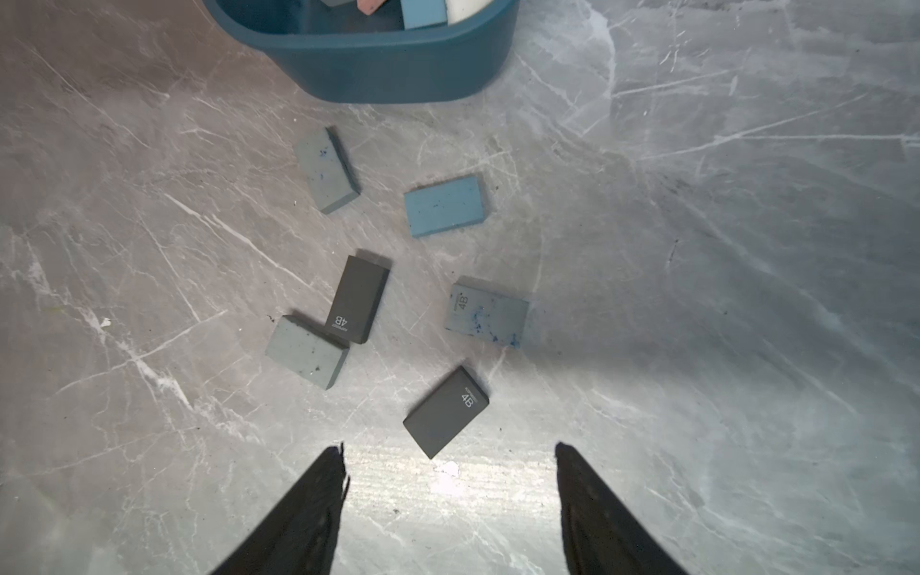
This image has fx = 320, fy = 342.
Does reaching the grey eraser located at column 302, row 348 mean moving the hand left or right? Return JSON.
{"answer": "left"}

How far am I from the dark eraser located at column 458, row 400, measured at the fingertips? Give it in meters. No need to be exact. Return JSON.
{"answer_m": 0.09}

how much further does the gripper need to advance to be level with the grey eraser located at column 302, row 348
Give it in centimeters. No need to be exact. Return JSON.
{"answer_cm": 9}

